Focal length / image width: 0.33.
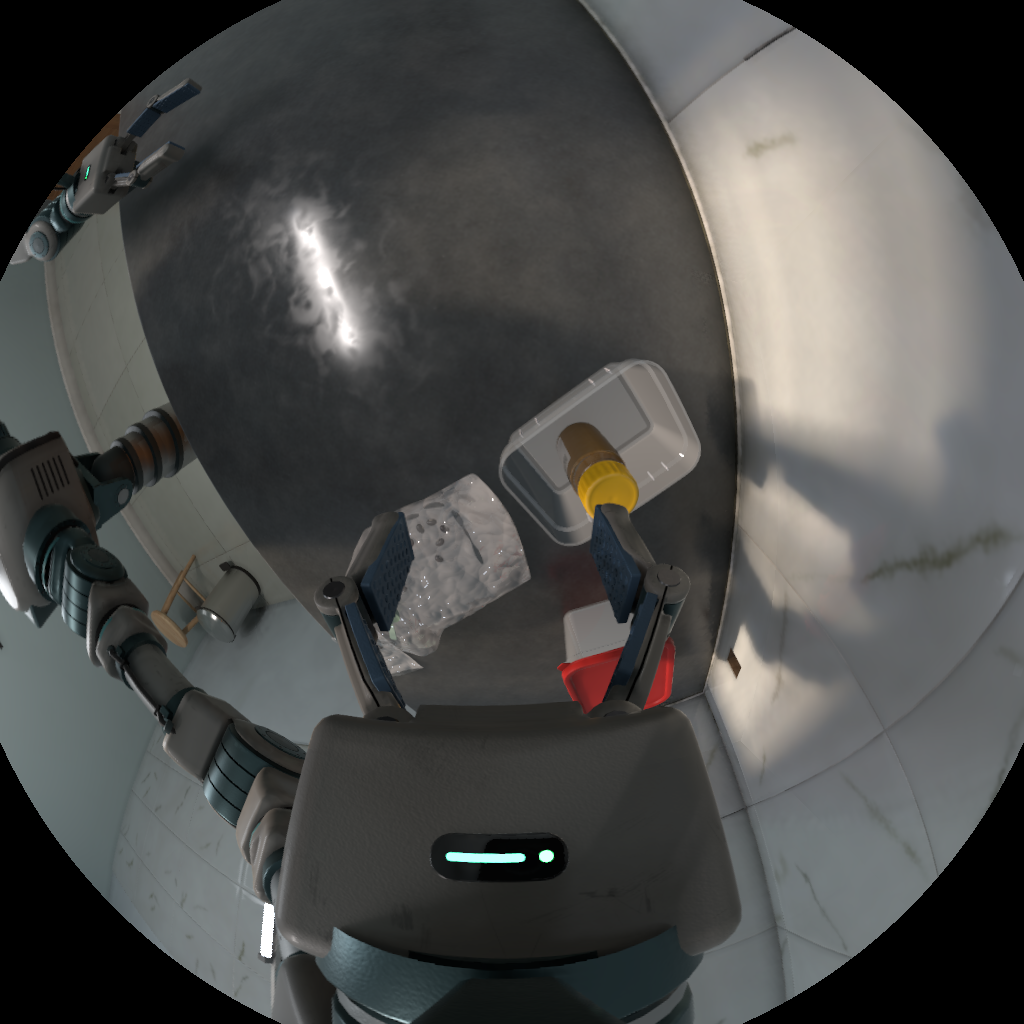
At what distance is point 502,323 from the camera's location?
244 mm

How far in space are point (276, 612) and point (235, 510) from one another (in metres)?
1.628

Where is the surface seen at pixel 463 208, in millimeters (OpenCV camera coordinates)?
(-38, -239, 189)

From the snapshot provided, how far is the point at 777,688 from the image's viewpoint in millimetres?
293

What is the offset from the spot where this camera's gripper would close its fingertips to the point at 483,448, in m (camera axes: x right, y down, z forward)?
(-0.021, -0.069, 0.166)

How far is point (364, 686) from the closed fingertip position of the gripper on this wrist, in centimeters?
7.8

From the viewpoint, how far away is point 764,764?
313mm

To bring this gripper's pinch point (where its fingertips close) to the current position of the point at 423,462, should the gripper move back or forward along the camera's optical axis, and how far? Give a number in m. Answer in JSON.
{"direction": "forward", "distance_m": 0.170}

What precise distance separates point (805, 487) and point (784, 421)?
0.059m

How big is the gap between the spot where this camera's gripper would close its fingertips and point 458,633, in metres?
0.345

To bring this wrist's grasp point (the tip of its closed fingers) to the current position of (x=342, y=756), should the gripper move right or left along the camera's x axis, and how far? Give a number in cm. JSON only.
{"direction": "left", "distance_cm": 2.4}

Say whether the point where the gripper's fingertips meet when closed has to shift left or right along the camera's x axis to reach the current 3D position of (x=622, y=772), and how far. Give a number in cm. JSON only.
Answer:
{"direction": "right", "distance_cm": 2.2}

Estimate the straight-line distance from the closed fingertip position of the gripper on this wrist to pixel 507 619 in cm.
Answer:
31.6

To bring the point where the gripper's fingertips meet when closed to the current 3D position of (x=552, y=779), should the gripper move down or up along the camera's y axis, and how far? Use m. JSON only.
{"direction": "down", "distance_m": 0.029}

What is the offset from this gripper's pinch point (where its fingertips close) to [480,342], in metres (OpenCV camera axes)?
(-0.021, -0.150, 0.116)

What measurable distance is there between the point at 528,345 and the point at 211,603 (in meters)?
1.882

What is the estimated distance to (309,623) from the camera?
1.335 m

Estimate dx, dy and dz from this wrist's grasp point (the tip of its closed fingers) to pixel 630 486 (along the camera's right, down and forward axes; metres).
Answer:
(0.081, -0.028, 0.072)

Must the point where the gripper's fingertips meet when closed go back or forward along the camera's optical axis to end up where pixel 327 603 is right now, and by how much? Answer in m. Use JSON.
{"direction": "back", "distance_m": 0.047}

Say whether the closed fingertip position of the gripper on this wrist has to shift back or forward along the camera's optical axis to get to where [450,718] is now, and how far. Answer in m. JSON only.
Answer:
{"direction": "back", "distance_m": 0.082}
